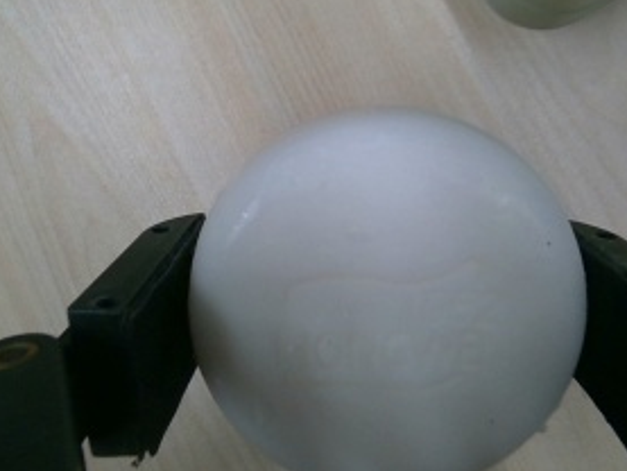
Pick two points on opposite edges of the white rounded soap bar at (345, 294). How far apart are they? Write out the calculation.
Real size ~ 5.9 cm
Edge pixels: (191, 294), (582, 294)
Apparent size = 582 - 191 = 391 px
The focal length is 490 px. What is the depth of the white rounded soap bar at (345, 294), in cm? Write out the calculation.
Distance = focal length * real size / apparent size = 490 * 5.9 / 391 = 7.4 cm
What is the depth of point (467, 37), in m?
0.151
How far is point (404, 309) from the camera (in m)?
0.069
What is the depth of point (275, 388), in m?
0.073
